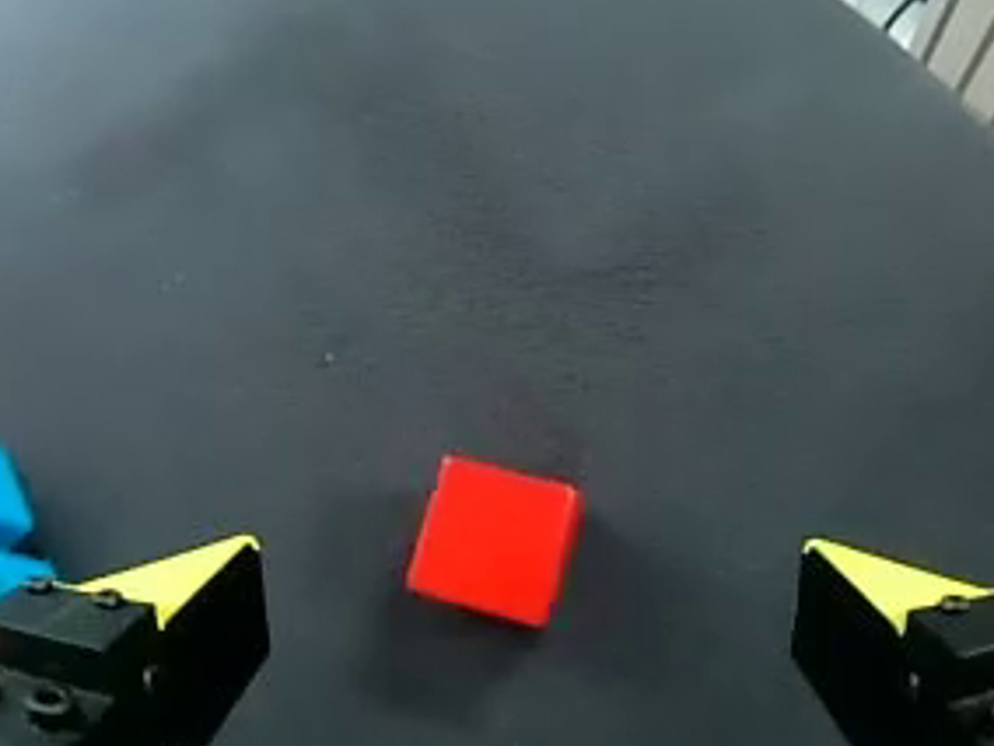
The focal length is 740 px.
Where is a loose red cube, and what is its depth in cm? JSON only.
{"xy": [495, 541], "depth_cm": 15.1}
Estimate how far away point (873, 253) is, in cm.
20.4
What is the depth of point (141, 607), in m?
0.07
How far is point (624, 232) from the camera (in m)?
0.21
